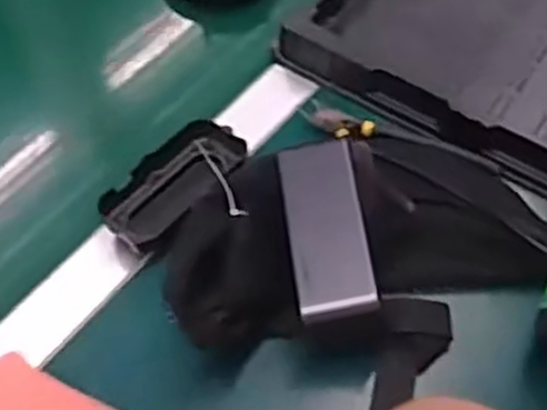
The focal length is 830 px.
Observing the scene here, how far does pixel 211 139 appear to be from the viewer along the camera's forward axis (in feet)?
1.94

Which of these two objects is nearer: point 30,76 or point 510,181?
point 510,181

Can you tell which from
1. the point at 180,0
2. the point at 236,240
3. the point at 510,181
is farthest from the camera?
the point at 180,0

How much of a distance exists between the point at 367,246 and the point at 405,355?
2.99 inches

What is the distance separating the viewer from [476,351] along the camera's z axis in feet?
1.75

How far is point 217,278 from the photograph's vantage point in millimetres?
475

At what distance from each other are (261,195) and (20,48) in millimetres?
670

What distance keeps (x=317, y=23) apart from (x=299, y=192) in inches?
7.64

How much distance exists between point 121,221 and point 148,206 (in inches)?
1.09

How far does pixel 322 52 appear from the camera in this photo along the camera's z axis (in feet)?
2.15

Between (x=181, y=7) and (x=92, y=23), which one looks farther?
(x=92, y=23)

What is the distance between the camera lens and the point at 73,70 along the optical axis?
1137mm

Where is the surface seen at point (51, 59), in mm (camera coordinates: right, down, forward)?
(-289, -190, 1113)

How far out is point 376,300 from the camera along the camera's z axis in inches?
18.57

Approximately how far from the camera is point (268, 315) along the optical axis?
0.53 metres

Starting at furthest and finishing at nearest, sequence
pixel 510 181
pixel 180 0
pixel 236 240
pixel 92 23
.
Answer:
pixel 92 23, pixel 180 0, pixel 510 181, pixel 236 240

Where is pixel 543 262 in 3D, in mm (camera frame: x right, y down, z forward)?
(174, 37, 525)

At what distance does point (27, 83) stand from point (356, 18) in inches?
23.18

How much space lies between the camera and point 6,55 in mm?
1082

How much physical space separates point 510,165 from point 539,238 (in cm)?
8.2

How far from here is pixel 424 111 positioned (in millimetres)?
623

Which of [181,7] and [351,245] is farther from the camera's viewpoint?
[181,7]

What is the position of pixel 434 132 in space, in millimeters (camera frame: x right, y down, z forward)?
(121, -54, 618)
